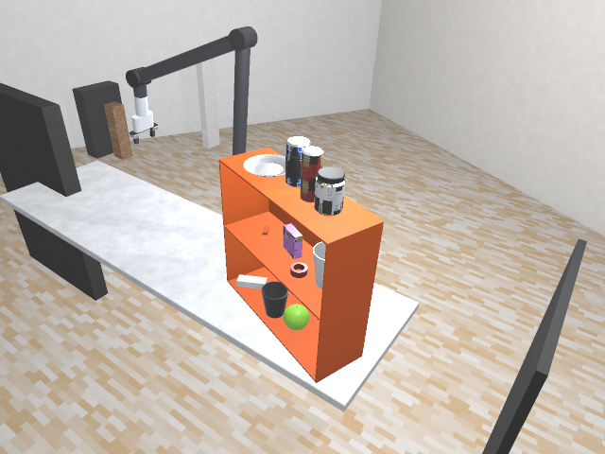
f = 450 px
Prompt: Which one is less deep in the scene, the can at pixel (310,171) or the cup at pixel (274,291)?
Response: The can

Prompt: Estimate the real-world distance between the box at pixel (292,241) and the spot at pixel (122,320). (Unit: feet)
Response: 4.6 feet

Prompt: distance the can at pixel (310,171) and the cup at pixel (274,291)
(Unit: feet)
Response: 1.7 feet

